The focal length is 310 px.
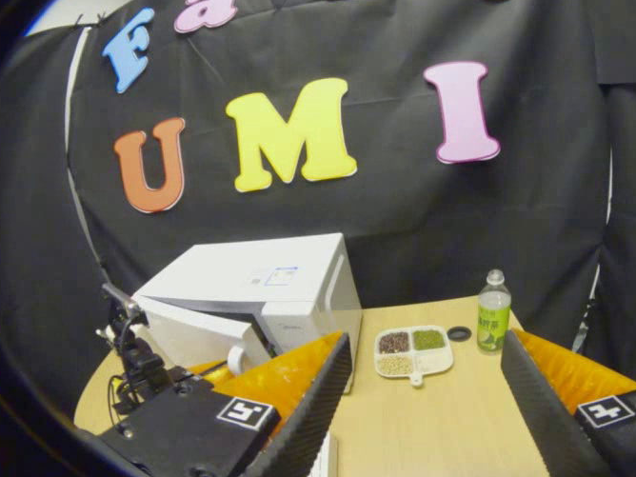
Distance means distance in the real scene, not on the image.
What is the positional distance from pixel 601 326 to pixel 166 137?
1618 mm

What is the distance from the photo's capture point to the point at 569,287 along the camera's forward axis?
70.5 centimetres

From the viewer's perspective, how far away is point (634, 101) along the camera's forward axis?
1.143ft

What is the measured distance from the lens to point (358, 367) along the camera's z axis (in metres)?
0.57

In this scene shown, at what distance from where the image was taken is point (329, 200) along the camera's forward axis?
0.81 m

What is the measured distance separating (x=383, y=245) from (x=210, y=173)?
56.0 centimetres

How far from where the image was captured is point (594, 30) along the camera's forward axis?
0.37 meters

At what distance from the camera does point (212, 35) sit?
69.8cm

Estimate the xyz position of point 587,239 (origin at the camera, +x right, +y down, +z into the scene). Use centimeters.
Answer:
(76.9, 1.9, 62.7)

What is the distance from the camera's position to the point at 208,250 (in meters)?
0.77

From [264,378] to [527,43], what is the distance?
90.8cm

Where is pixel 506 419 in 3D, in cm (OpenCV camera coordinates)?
(25.8, 34.0, 33.3)

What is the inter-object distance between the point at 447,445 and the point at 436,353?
0.762 ft

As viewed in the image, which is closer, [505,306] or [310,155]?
[505,306]

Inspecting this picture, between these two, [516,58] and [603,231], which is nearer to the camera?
[516,58]

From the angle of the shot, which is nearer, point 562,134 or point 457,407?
point 457,407

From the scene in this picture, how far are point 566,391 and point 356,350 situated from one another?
0.59 meters

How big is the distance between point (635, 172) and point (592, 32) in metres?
0.49

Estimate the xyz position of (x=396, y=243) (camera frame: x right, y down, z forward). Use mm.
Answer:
(209, 15, 796)

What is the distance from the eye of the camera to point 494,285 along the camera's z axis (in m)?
0.43

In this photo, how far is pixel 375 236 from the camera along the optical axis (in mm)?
804
